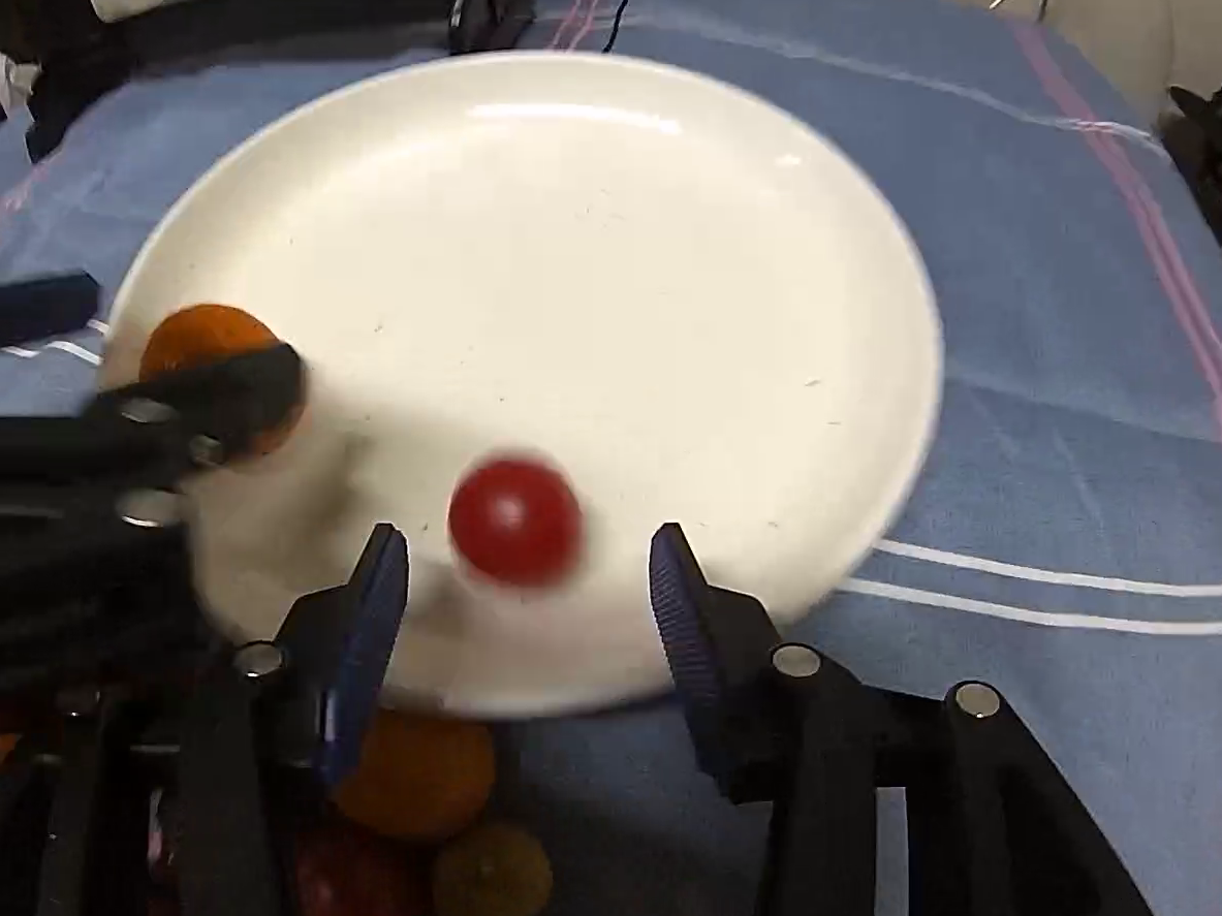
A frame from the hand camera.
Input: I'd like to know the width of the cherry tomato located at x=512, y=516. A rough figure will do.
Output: ~30 mm
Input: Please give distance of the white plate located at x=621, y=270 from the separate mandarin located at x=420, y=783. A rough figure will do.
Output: ~165 mm
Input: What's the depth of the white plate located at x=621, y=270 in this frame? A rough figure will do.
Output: ~210 mm
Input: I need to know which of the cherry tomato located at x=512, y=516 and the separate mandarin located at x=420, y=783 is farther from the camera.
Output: The cherry tomato
